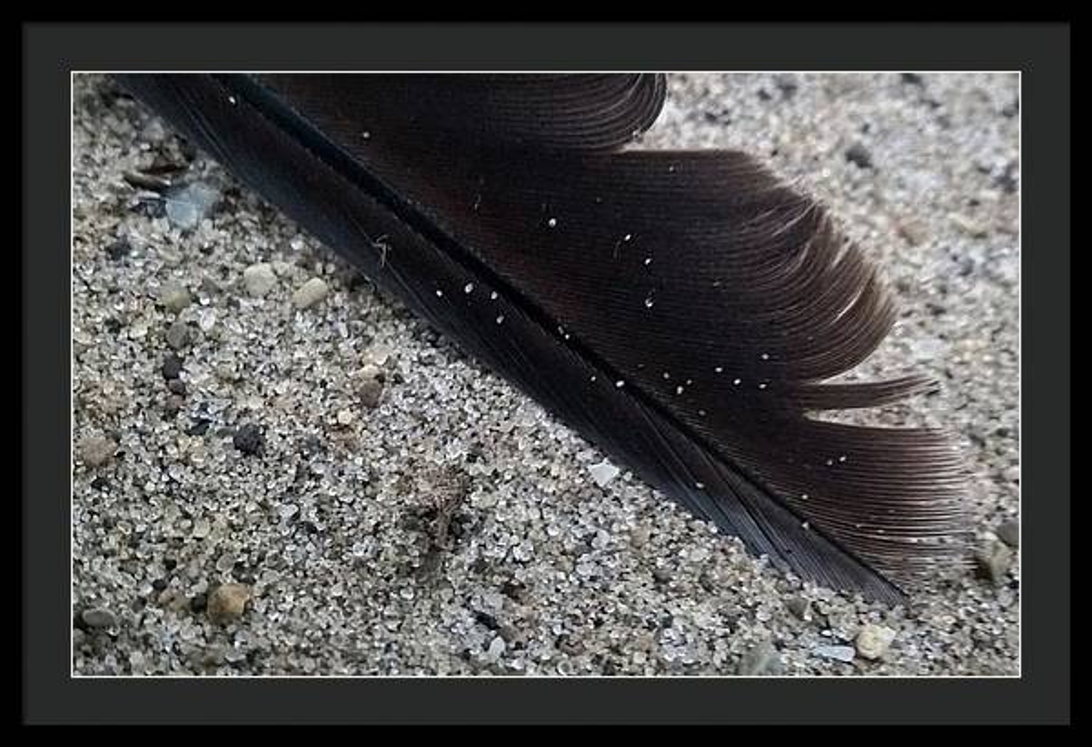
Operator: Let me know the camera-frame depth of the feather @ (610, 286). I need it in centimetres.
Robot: 14.4 cm.
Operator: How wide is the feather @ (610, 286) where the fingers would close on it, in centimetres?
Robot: 2.6 cm.
